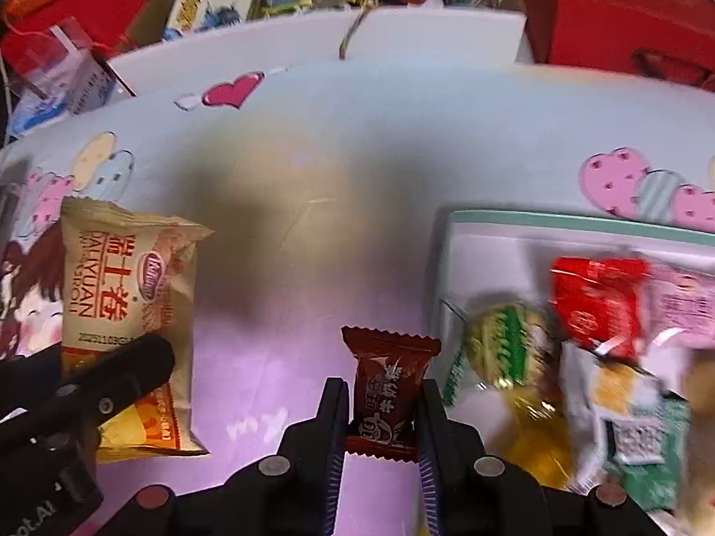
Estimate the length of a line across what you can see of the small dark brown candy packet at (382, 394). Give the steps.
Physical size ~ 3.7 cm
Edges: (374, 456), (392, 332)
Size in the image = sqrt((392 - 374)**2 + (456 - 332)**2) = 125 px
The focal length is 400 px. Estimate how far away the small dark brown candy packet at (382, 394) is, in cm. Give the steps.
Distance = focal length * physical size / size in the image = 400 * 3.7 / 125 = 11.8 cm
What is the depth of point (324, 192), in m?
0.270
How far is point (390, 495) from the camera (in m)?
0.213
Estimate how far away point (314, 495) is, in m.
0.074
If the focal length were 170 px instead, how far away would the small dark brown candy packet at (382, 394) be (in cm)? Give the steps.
Distance = focal length * physical size / size in the image = 170 * 3.7 / 125 = 5.0 cm
